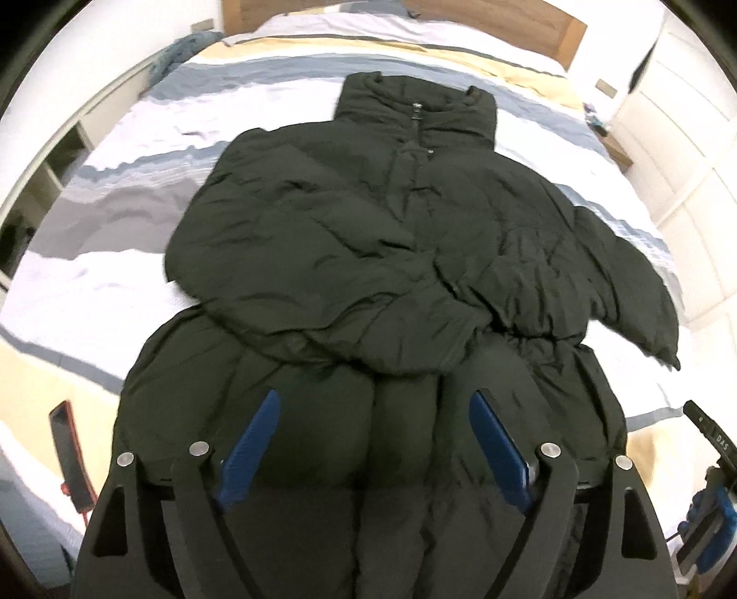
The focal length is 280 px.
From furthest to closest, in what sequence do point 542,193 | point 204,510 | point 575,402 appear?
point 542,193
point 575,402
point 204,510

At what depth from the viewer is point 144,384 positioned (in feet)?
0.587

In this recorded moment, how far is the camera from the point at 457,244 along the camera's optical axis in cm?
30.1

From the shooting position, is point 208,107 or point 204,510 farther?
point 208,107

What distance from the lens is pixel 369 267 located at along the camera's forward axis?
0.679 feet

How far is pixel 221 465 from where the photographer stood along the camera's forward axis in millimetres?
62

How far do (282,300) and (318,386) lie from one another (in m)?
0.064

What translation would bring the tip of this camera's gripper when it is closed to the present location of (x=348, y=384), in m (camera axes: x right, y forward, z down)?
(-0.017, 0.064, 0.014)

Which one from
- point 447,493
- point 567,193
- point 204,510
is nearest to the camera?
point 204,510

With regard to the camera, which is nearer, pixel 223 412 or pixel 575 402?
pixel 223 412

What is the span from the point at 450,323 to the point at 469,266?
9.6 centimetres

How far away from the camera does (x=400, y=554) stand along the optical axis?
0.466 ft

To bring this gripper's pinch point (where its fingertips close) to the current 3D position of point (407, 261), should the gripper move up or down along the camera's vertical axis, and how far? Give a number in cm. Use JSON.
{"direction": "up", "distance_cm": 7.7}

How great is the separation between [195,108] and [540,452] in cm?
83.9

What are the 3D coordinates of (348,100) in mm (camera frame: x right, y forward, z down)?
(-40, 369, -356)

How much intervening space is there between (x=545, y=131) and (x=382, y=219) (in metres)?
0.707

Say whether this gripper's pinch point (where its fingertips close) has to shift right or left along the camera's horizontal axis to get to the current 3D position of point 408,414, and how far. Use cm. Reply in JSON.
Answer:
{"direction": "right", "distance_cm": 2.5}

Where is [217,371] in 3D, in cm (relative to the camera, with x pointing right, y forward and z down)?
(-11.8, 18.9, 4.3)

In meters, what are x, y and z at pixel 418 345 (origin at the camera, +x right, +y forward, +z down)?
(0.029, 0.178, 0.019)

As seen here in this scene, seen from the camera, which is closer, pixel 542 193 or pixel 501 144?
pixel 542 193

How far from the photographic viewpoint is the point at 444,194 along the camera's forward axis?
33.4cm

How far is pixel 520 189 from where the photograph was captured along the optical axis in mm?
338

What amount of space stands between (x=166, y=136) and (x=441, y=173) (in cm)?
59.1

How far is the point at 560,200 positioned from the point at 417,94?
0.341 m

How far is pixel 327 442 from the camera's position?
0.564 feet

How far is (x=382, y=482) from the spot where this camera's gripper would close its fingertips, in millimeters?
87

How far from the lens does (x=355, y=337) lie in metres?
0.181
